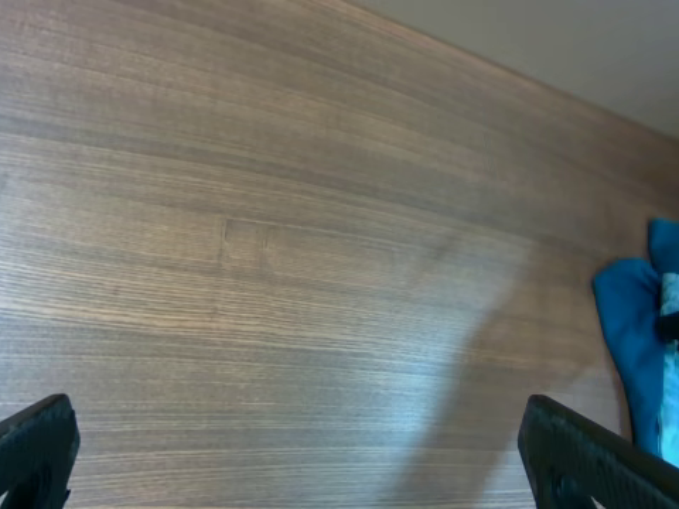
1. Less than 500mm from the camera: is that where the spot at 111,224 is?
yes
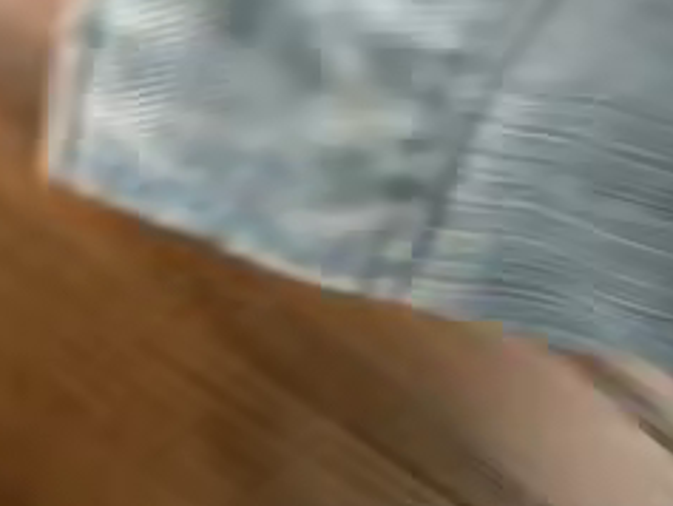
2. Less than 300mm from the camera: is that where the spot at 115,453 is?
yes
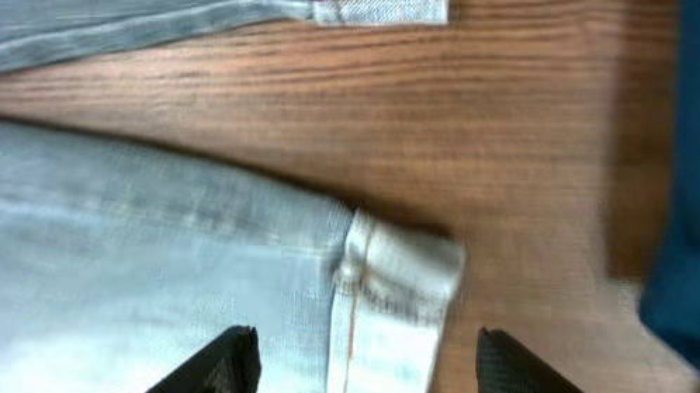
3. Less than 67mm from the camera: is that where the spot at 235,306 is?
no
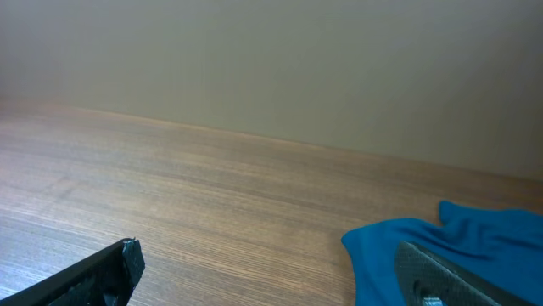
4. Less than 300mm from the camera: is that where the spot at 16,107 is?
no
